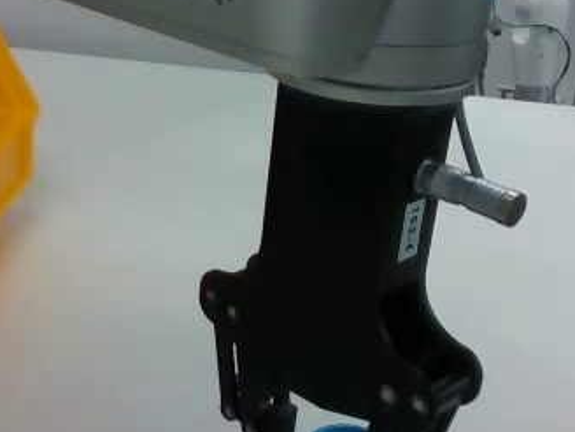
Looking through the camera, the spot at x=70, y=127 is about 69.6 cm away.
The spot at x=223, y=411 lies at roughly 35.6 cm from the camera.
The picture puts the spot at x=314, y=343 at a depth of 30.3 cm.
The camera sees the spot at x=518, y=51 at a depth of 197.1 cm.
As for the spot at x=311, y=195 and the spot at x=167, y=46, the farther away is the spot at x=167, y=46.
